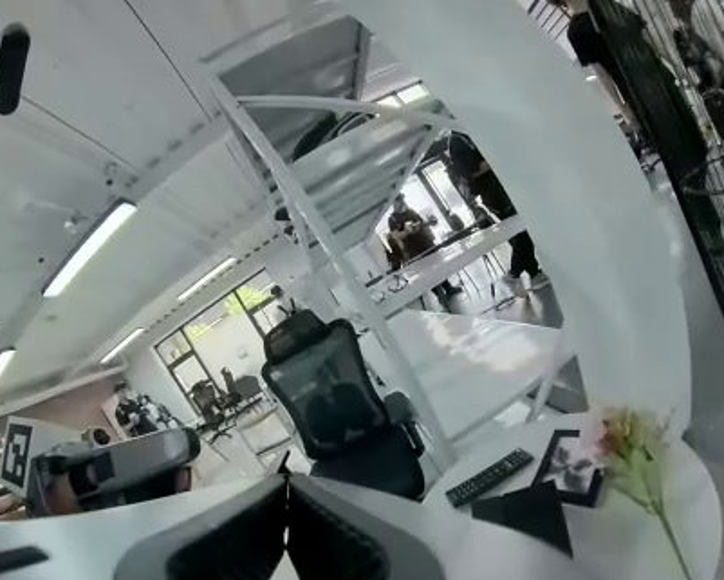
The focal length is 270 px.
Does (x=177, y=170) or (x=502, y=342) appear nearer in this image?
(x=502, y=342)

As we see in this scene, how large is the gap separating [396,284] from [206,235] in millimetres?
3572

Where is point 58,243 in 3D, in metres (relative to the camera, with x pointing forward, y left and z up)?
(1.502, 2.558, 0.574)

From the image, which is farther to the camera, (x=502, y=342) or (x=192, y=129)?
(x=192, y=129)

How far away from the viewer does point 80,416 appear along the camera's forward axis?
2.573 m

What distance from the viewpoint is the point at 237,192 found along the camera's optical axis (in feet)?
10.229

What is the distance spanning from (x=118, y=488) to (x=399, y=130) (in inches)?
40.87

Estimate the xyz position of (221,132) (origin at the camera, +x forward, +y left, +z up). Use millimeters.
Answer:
(1934, 1057, 1328)

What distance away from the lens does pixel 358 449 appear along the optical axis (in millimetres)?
1136

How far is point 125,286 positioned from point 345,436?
3.582 m

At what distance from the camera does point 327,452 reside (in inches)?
46.05

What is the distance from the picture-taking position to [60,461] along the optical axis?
9.6 centimetres

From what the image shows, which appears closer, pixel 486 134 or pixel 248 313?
pixel 486 134

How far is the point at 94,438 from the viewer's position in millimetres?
146

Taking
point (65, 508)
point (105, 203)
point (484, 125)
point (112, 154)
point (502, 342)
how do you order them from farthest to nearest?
point (105, 203) → point (112, 154) → point (502, 342) → point (484, 125) → point (65, 508)

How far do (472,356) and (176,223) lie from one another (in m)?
3.233

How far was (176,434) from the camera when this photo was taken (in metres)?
0.136

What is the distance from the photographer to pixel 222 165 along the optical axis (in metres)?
2.518

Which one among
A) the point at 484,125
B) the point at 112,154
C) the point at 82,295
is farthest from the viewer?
the point at 82,295

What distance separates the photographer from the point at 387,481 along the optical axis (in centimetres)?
83.7

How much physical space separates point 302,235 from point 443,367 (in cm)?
82.9

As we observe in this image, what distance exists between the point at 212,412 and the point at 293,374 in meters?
3.242

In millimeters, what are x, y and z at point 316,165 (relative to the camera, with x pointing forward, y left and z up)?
(743, 113, 349)
